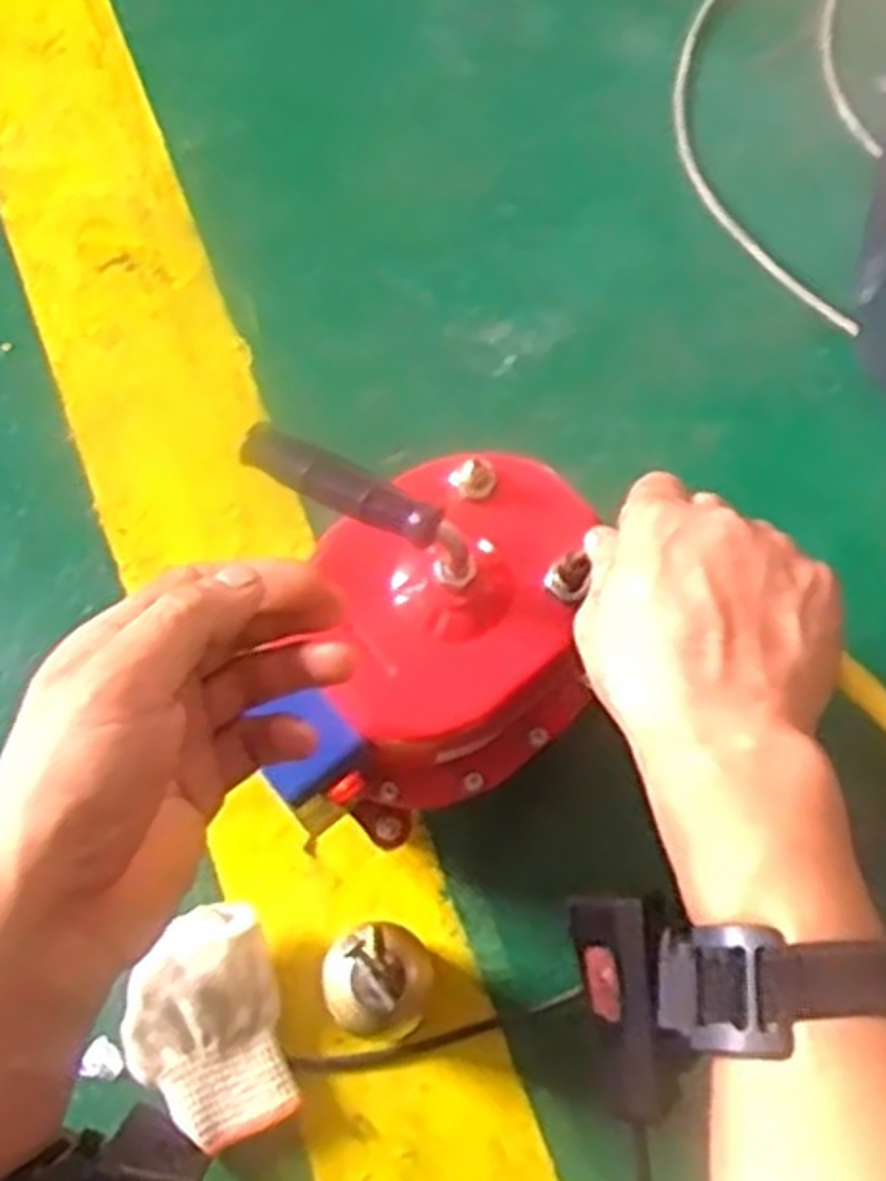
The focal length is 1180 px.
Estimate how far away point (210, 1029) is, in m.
0.65
